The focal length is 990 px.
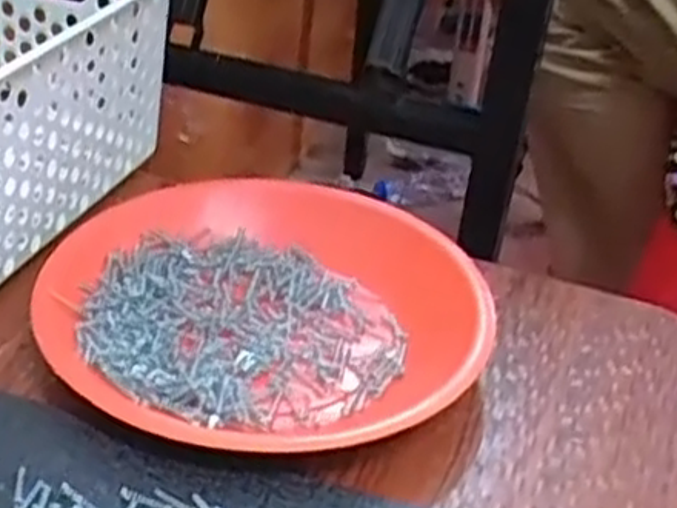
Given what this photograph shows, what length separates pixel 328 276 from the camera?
47.3 cm

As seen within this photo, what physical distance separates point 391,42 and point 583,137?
21.7 centimetres

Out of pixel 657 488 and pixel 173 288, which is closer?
pixel 657 488

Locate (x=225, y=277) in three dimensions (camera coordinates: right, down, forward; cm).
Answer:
(-5.4, 1.1, 46.5)

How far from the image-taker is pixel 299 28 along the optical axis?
4.405 feet

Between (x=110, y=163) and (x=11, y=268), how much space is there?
90mm

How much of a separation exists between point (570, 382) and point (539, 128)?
49.4 centimetres

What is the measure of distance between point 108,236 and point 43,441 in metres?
0.122

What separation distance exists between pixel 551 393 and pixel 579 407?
1.4cm

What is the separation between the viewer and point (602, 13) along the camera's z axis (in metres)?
0.798

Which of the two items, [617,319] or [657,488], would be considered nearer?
[657,488]

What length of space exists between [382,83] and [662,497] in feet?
1.253

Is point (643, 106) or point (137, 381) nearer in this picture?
point (137, 381)

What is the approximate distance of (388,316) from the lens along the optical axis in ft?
1.502

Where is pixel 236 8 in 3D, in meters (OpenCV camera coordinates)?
(-0.137, -0.326, 1.326)

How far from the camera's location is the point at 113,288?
436 millimetres

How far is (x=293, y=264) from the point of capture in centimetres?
47.4

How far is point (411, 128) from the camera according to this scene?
2.345 ft

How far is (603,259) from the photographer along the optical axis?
43.26 inches

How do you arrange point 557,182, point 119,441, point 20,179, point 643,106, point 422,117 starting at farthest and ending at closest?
point 557,182, point 643,106, point 422,117, point 20,179, point 119,441

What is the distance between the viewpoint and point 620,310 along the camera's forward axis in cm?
47.9

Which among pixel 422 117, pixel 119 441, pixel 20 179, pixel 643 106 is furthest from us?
pixel 643 106

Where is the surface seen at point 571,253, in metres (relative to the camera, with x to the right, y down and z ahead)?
(0.256, 0.000, 1.111)
